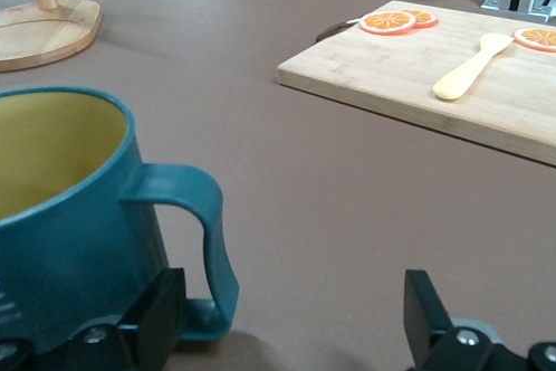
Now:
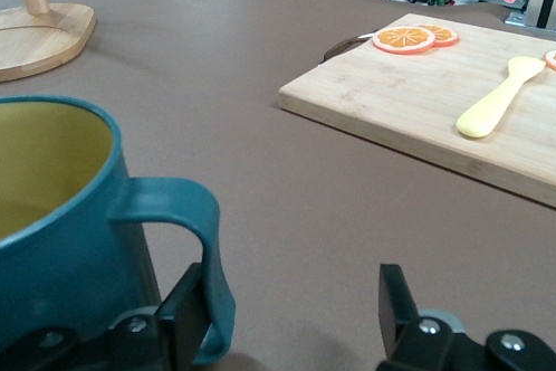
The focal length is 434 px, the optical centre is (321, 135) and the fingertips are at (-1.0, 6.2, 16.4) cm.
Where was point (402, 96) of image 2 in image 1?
[386, 69]
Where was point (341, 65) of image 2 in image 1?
[331, 45]
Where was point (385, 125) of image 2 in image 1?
[371, 92]
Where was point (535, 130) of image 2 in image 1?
[501, 93]
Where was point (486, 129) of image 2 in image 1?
[458, 92]
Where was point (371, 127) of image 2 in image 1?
[359, 95]
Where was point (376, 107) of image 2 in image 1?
[364, 78]
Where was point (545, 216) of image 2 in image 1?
[507, 161]
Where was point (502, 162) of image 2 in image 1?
[472, 118]
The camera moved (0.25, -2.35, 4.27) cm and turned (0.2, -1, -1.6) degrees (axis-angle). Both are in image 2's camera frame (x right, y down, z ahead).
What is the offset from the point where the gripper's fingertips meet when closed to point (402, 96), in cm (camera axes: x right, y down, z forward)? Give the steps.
In image 1: (386, 69)
Lens distortion: small
Without the rotation = (386, 69) rotated by (-0.2, 1, 1.6) degrees = (396, 72)
Shift in y = 72 − 96 = -24 px
Pixels from centre = 72 − 135 = -63 px
Depth = (focal length × move down − pixels from centre × move ahead) ÷ shift = (434 × (-2.35) − (-63) × 4.27) ÷ (-24) = (-1019.9 − (-269.01)) ÷ (-24) = -750.89 ÷ (-24) = 31.3 cm
Right of the camera = (x − centre x) × depth ÷ focal length = (402 − 321) × 31.3 ÷ 434 = 5.8 cm
Down from the camera = (y − centre y) × depth ÷ focal length = (96 − 135) × 31.3 ÷ 434 = -2.8 cm
Offset = (right, down, depth) − fingertips = (5.8, -2.8, 31.3) − (-1.0, 6.2, 16.4) = (6.8, -9.0, 14.9) cm
Would closing now pinch that exact spot? no
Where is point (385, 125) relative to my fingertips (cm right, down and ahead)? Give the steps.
In image 1: (371, 92)
Lens distortion: small
Without the rotation = (371, 92) rotated by (-0.2, 1, 1.6) degrees = (380, 95)
Shift in y = 95 − 125 = -30 px
Pixels from centre = 95 − 135 = -40 px
Depth = (focal length × move down − pixels from centre × move ahead) ÷ shift = (434 × (-2.35) − (-40) × 4.27) ÷ (-30) = (-1019.9 − (-170.8)) ÷ (-30) = -849.1 ÷ (-30) = 28.3 cm
Right of the camera = (x − centre x) × depth ÷ focal length = (385 − 321) × 28.3 ÷ 434 = 4.2 cm
Down from the camera = (y − centre y) × depth ÷ focal length = (125 − 135) × 28.3 ÷ 434 = -0.7 cm
Offset = (right, down, depth) − fingertips = (4.2, -0.7, 28.3) − (-1.0, 6.2, 16.4) = (5.2, -6.9, 11.9) cm
Would closing now pinch that exact spot? no
